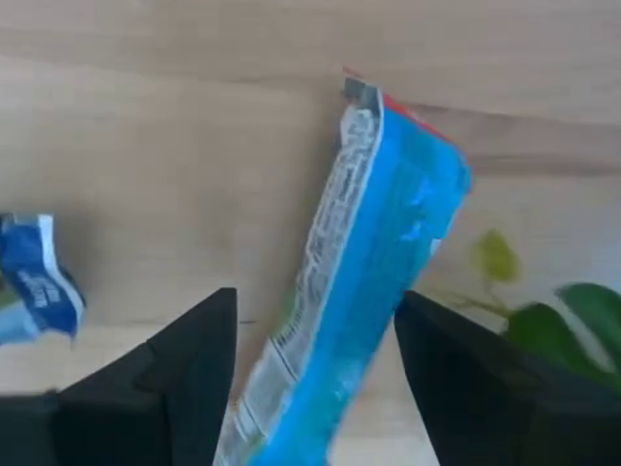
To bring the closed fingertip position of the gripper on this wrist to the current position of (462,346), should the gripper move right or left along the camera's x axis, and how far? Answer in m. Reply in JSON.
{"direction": "right", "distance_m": 0.023}

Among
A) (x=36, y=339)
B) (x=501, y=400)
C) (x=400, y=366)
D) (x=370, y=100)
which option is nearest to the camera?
(x=501, y=400)

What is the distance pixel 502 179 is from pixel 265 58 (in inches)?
2.63

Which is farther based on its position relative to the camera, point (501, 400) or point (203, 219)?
point (203, 219)

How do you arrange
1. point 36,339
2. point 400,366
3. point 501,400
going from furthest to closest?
point 400,366 > point 36,339 > point 501,400

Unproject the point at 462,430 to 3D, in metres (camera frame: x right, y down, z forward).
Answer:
(0.026, 0.034, 0.074)

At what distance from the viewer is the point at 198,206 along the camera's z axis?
0.100 m

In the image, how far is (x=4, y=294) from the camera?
82 mm

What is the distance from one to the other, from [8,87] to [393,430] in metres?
0.148

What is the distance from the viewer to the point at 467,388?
72mm

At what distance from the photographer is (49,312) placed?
0.088 metres

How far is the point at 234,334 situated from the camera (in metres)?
0.091

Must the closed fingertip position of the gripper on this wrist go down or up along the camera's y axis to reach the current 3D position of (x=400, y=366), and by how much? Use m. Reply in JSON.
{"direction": "down", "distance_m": 0.023}

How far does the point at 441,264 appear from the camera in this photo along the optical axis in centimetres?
11.9

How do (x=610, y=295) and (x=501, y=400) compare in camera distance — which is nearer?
(x=501, y=400)

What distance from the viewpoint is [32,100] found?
0.083m

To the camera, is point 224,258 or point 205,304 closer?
point 205,304

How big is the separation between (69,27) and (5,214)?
0.045 metres

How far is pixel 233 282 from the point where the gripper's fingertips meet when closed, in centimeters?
2.3

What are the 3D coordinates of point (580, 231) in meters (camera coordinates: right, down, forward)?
(0.075, -0.001, 0.122)

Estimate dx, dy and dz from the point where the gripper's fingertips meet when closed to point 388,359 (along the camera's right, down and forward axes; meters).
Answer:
(0.021, 0.020, 0.021)

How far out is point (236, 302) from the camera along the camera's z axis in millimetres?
91

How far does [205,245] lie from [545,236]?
0.093m

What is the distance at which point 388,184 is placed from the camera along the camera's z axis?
0.262 feet

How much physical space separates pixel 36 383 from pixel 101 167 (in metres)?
0.070

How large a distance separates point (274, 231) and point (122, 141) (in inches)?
1.63

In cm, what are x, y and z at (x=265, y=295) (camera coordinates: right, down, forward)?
(-1.2, 1.7, 11.4)
